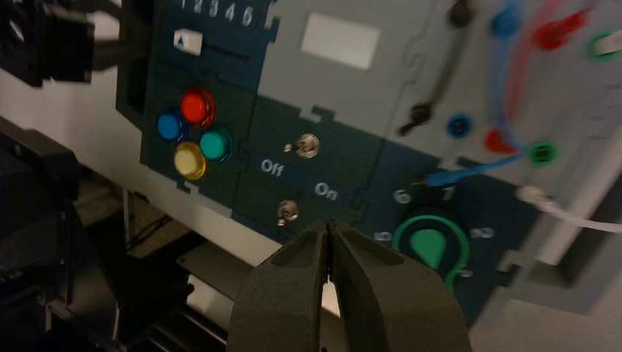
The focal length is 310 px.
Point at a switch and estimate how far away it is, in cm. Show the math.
Pixel: (186, 38)
Edges: (174, 37), (202, 45)
Apparent size = sqrt((202 - 174)^2 + (45 - 37)^2) = 29 px
True size ≈ 2.2 cm
Depth = focal length * true size / apparent size = 310 * 2.2 / 29 = 23.5 cm
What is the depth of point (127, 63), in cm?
28.2
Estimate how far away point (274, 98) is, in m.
0.24
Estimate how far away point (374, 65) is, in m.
0.20
